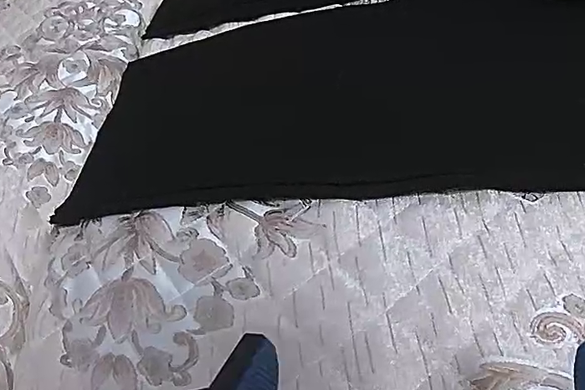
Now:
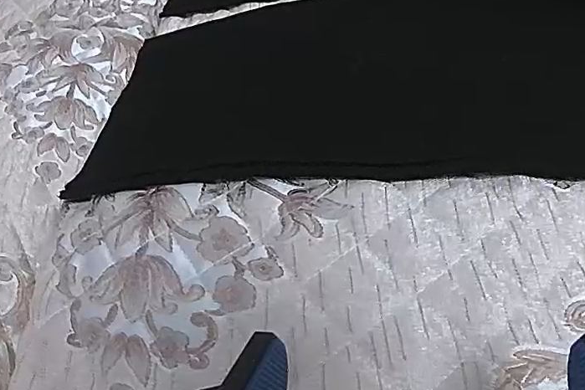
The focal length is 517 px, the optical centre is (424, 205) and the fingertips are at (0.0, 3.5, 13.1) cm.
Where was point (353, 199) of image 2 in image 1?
[325, 218]
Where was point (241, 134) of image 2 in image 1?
[223, 155]
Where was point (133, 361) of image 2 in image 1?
[121, 379]
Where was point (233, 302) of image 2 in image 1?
[213, 321]
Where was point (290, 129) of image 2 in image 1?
[269, 149]
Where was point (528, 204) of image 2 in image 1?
[496, 218]
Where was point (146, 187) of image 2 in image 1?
[131, 210]
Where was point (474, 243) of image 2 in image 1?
[442, 258]
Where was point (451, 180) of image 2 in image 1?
[421, 196]
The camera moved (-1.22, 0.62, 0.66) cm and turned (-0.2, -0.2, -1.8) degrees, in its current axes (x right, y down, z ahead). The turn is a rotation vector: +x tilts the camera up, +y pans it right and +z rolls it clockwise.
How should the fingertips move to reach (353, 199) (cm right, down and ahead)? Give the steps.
Same point in image 1: (325, 218)
Lens distortion: small
Without the rotation = (325, 218) rotated by (0.2, 0.2, 1.8) degrees = (327, 213)
Disparity in x = 327 − 353 = -26 px
Pixels from centre = 327 − 424 = -97 px
Depth = (focal length × move right − pixels from centre × move ahead) / disparity = (517 × (-1.22) − (-97) × 0.66) / (-26) = (-630.74 − (-64.02)) / (-26) = -566.72 / (-26) = 21.8 cm
Right of the camera = (x − centre x) × depth / focal length = (353 − 424) × 21.8 / 517 = -3.0 cm
Down from the camera = (y − centre y) × depth / focal length = (199 − 205) × 21.8 / 517 = -0.3 cm
From the fingertips = (right, down, depth) − fingertips = (-3.0, -0.3, 21.8) − (0.0, 3.5, 13.1) = (-3.0, -3.8, 8.7) cm
Between the fingers? no
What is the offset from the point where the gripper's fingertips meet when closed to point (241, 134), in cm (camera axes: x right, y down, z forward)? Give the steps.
Same point in image 1: (223, 155)
Lens distortion: too large to triangulate
Depth ≈ 24.0 cm
Right of the camera ≈ -8.9 cm
Down from the camera ≈ -3.5 cm
From the fingertips = (right, down, depth) − fingertips = (-8.9, -3.5, 24.0) − (0.0, 3.5, 13.1) = (-8.9, -7.0, 10.9) cm
Between the fingers? no
